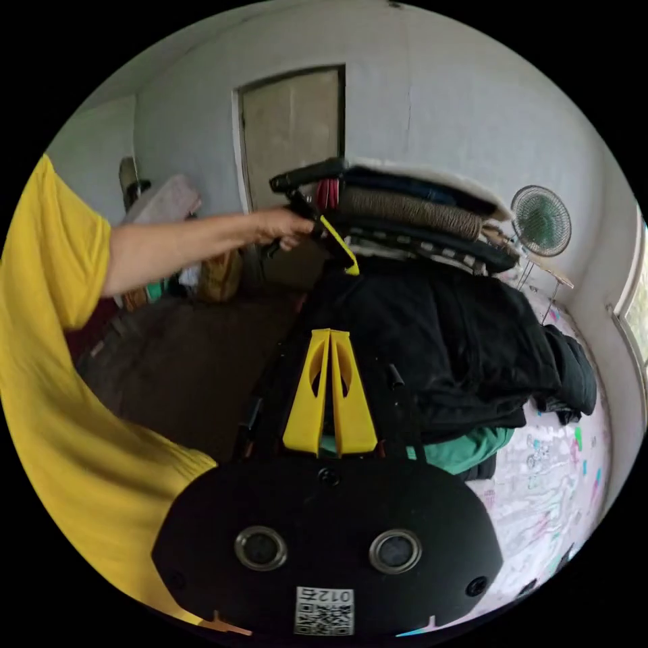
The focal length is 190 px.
Operator: What's the length of the vector from the point near x=439, y=344 to the spot at pixel x=430, y=354? A rough figure will do.
Robot: 2 cm
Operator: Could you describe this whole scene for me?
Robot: A person in a yellow shirt reaches toward a stack of folded clothes in a plain room with pale walls. A black gripper with yellow jaws is in the foreground, and dark garments are piled on a pale patterned surface. A door, a round fan and some stored belongings are visible in the background.
Operator: What's the camera depth reading for the spot at pixel x=430, y=354? A rough figure will do.
Robot: 17 cm
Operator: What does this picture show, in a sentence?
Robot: It shows a fisheye view of someone in yellow using a hand-held gripper beside a pile of dark clothes in a simple room.
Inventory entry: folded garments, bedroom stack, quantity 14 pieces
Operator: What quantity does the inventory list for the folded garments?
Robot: The inventory lists 14 pieces.
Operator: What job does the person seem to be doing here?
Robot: They seem to be folding and stacking clothes with grippers.
